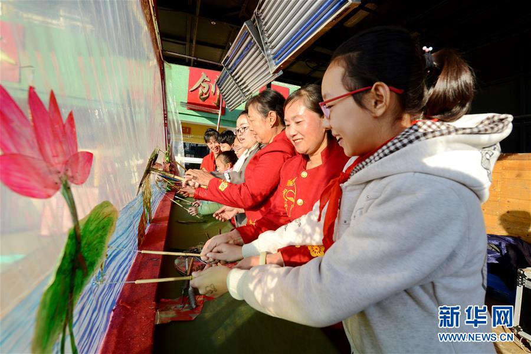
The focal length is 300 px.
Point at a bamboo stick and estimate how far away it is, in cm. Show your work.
Pixel: (158, 252)
Edges: (108, 247), (199, 255)
Size in pixels = sqrt((199 - 108)**2 + (255 - 247)**2) = 91 px
Real size ~ 21.0 cm
Distance from the camera = focal length * real size / size in pixels = 300 * 21.0 / 91 = 69.2 cm
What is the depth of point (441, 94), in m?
0.46
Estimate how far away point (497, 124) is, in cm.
40.1
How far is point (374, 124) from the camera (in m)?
0.47
